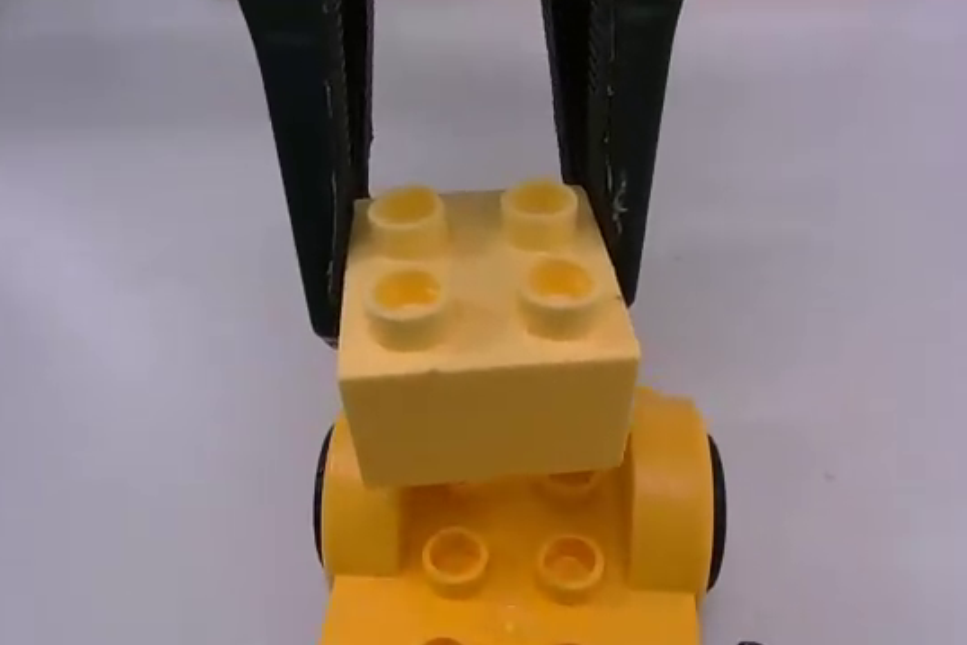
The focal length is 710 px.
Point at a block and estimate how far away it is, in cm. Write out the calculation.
Pixel: (487, 345)
Edge pixels: (341, 341), (630, 321)
Span in pixels = sqrt((630 - 341)^2 + (341 - 321)^2) = 290 px
Real span: about 3.3 cm
Depth = focal length * real span / span in pixels = 710 * 3.3 / 290 = 8.1 cm
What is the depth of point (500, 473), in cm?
8.9
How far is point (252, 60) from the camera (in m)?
0.283
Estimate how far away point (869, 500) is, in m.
0.133
